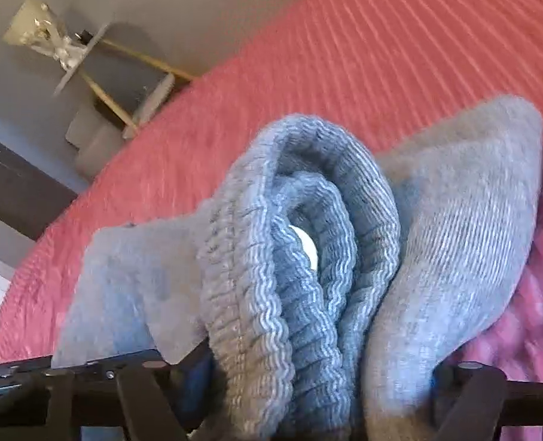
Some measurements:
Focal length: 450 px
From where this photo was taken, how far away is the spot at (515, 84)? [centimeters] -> 20.7 cm.
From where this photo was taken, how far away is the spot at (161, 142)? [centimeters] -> 60.9 cm.
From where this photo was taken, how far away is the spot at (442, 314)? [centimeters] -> 11.5 cm.
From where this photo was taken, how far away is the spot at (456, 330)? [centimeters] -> 11.6 cm.
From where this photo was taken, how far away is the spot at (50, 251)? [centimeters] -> 84.2 cm.
